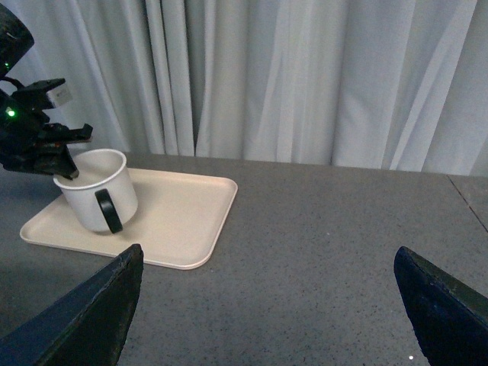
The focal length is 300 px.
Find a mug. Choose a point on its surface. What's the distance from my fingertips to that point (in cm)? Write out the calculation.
Where the fingertips would meet: pixel (268, 254), depth ≈ 10.0 cm
Mug: pixel (101, 196), depth ≈ 40.1 cm
Ahead = object depth − fingertip depth = 40.1 − 10.0 = 30.1 cm
Right of the fingertips ≈ -19.8 cm
Down from the fingertips ≈ -1.0 cm
Straight-line distance = √(ahead² + right² + down²) = √(30.1² + (-19.8)² + (-1.0)²) = 36.0 cm
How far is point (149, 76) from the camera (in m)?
0.614
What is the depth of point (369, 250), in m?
0.439
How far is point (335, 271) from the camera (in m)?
0.406
